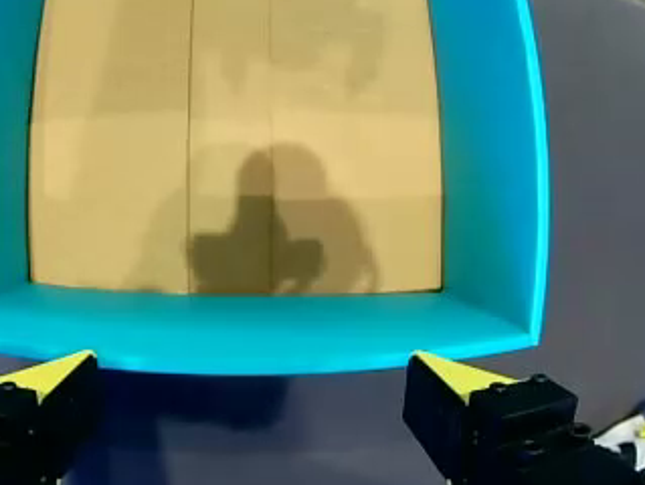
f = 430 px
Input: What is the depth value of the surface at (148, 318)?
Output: Approximately 261 mm.
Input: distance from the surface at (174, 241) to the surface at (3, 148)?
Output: About 160 mm apart.
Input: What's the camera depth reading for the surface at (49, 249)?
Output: 308 mm.
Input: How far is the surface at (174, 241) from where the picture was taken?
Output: The camera is 325 mm from the surface at (174, 241).
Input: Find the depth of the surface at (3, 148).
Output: Somewhere near 256 mm.
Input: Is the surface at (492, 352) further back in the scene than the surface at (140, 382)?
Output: No.
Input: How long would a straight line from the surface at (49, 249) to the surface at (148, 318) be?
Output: roughly 131 mm
